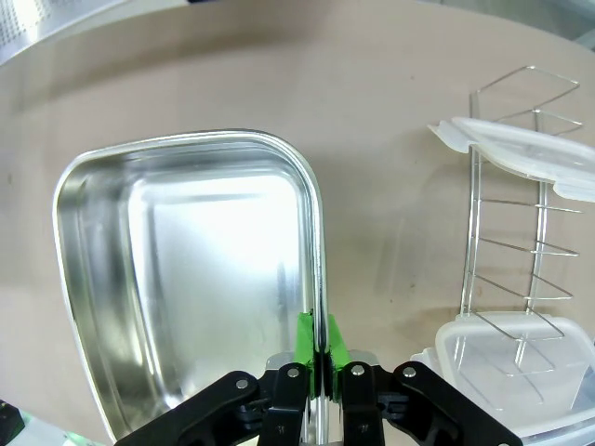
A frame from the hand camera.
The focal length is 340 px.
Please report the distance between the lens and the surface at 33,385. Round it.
~15 in
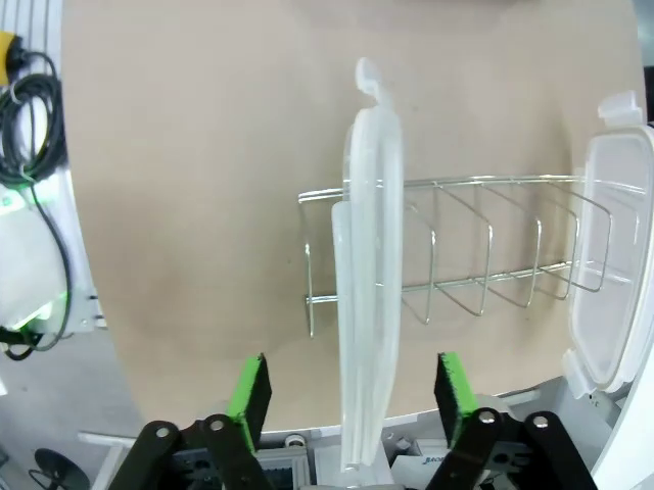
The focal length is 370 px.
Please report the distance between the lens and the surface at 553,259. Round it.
~13 in
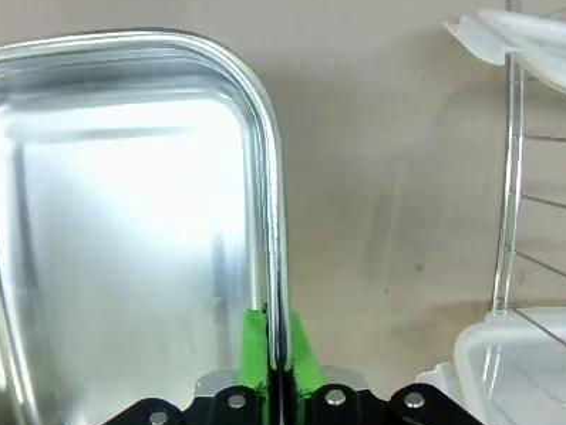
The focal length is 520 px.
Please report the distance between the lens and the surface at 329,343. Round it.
~13 in
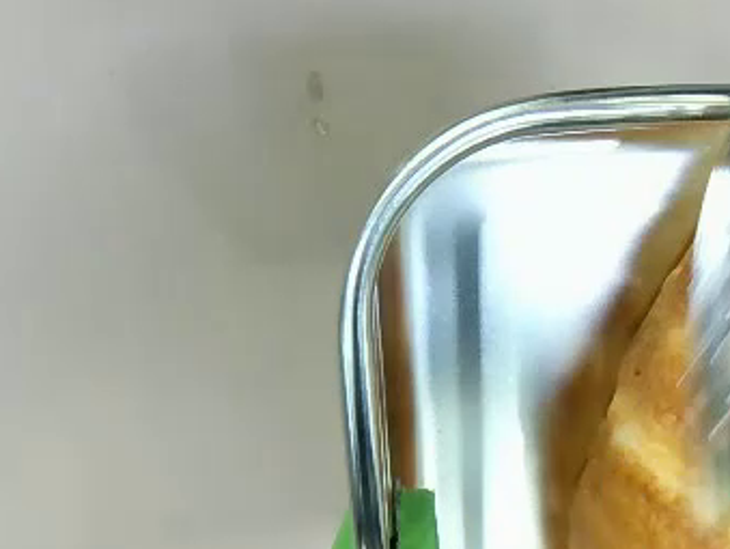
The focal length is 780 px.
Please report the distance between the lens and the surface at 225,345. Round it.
~12 in
